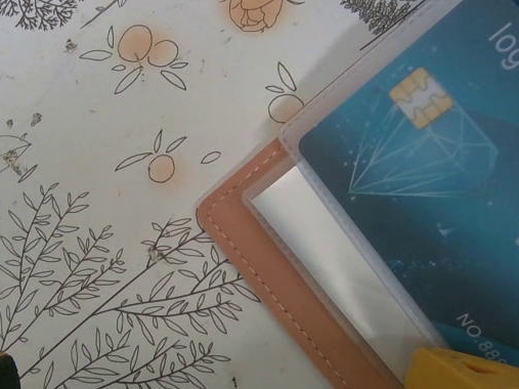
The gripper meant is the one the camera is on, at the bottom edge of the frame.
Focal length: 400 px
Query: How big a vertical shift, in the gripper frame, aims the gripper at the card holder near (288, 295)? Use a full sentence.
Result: In the wrist camera image, the vertical offset of the card holder near (288, 295) from the gripper's pointing line is 9 mm up.
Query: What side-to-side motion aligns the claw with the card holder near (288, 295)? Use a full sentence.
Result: The horizontal offset in the image from the tool tip to the card holder near (288, 295) is 20 mm to the right.
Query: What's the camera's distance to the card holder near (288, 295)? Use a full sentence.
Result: The depth of the card holder near (288, 295) is 105 mm.
